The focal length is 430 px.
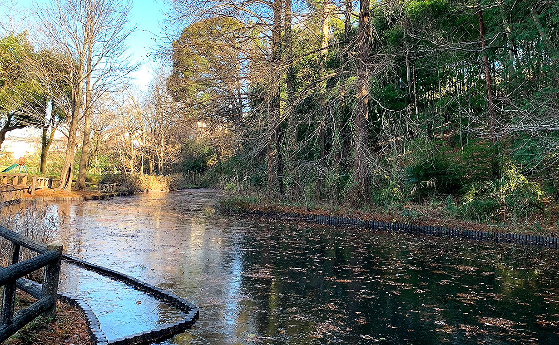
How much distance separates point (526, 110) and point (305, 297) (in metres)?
10.4

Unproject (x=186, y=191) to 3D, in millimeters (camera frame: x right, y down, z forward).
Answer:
(-8002, 1625, 37453)

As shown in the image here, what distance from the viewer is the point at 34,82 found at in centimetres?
2591

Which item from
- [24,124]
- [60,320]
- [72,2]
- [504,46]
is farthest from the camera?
[24,124]

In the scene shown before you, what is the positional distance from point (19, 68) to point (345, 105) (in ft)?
70.4

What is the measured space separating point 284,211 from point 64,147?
133 feet

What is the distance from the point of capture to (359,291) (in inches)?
277

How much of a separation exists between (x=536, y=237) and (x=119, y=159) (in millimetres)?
31788

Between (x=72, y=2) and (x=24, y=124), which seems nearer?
(x=72, y=2)

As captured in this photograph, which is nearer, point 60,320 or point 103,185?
point 60,320

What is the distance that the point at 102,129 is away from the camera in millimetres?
39159

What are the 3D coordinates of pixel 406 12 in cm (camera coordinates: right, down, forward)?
(501, -632, 1688)

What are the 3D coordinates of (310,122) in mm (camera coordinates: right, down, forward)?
(1454, -2325, 19932)

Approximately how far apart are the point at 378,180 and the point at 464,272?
7636mm

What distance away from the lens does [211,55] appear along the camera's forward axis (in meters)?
19.3

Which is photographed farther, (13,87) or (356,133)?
(13,87)

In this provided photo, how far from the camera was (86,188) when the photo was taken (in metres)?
27.7

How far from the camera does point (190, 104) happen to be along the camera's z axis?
1974 cm

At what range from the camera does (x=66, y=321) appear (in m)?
4.88

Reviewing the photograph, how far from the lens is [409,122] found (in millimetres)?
15156

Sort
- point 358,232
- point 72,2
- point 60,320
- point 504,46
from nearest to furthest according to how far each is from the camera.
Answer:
point 60,320
point 358,232
point 504,46
point 72,2

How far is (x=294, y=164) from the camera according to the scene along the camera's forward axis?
60.3 ft

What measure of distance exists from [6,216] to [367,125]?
12.4 m
